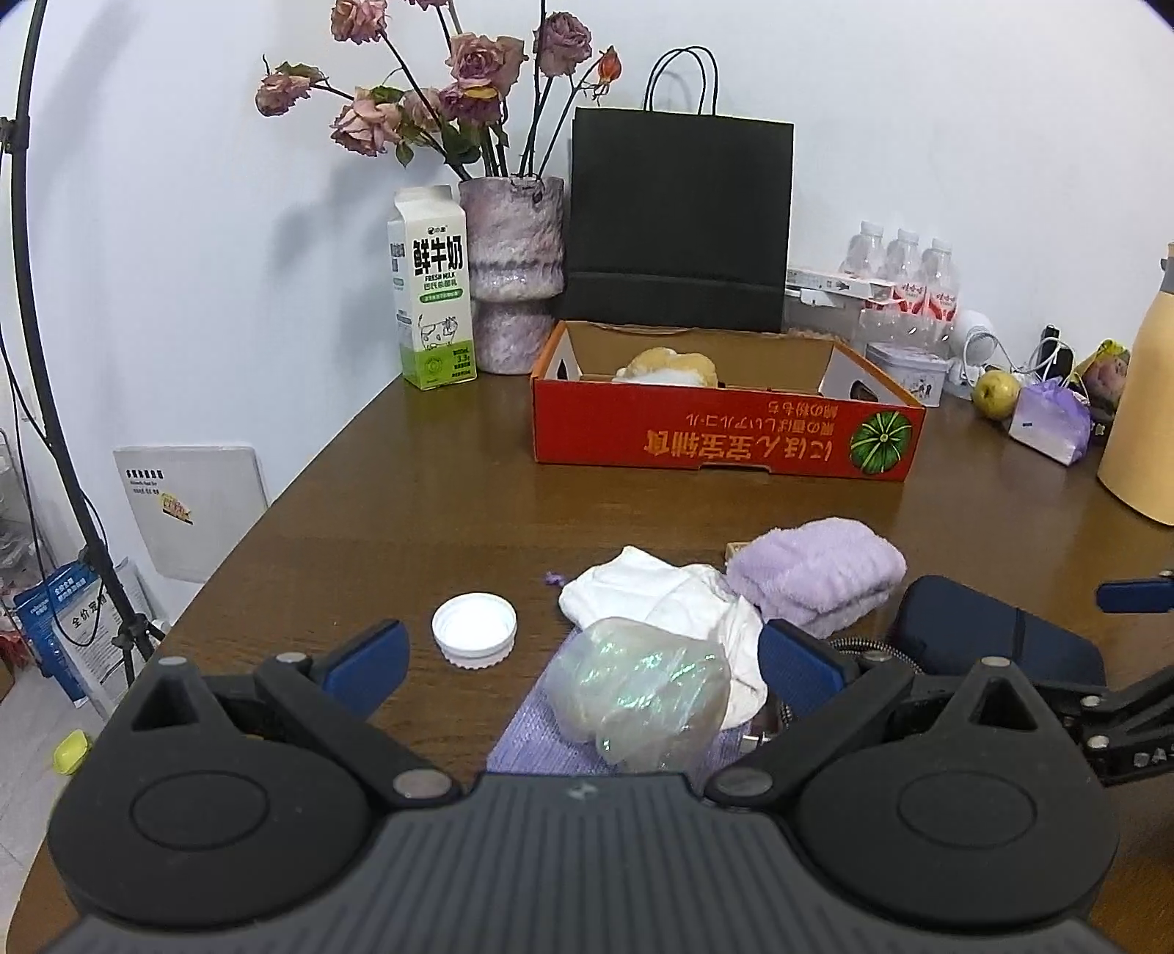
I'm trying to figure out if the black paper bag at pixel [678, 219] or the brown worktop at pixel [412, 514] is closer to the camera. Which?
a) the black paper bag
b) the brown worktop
b
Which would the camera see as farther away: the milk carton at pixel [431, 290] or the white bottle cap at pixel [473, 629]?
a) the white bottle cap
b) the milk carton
b
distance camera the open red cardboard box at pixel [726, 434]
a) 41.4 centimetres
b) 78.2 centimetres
a
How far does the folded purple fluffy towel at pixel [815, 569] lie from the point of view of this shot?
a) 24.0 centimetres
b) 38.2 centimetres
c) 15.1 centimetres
a
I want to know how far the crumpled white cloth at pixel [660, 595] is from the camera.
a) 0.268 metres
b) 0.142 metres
a
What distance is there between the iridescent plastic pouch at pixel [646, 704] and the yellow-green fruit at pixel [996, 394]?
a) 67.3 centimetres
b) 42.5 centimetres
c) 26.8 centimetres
a
